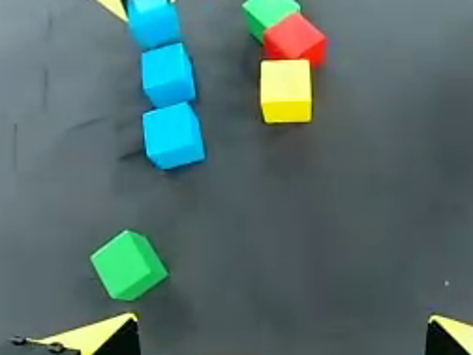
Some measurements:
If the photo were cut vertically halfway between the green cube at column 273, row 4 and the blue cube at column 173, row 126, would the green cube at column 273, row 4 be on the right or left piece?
right
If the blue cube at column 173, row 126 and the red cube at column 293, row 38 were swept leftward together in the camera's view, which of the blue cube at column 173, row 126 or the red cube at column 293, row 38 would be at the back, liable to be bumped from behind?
the red cube
